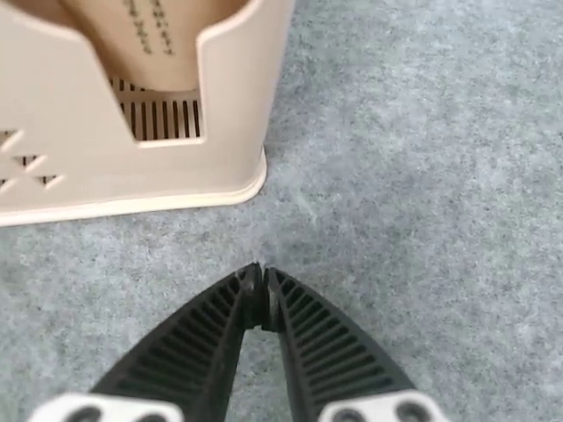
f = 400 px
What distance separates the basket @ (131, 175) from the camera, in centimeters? Somewhere near 15 centimeters.
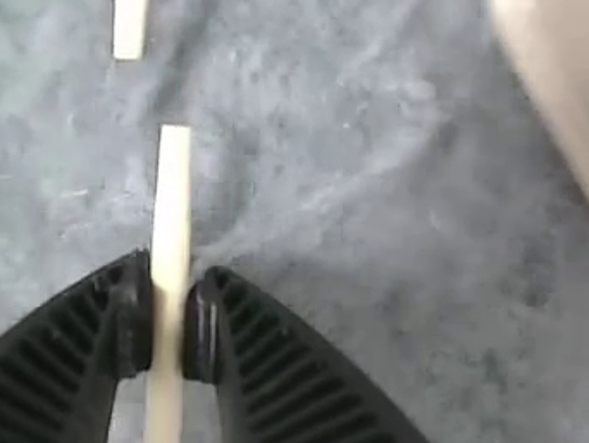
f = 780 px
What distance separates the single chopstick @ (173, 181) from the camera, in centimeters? Somewhere near 14 centimeters.
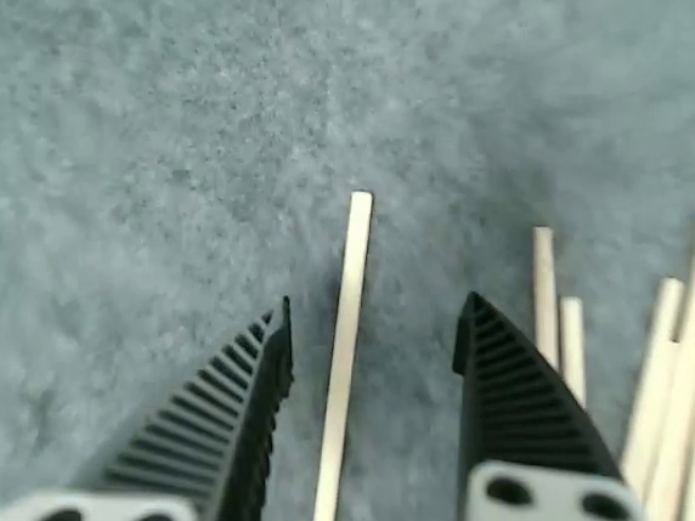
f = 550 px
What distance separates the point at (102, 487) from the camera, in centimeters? Somewhere near 8 centimeters.
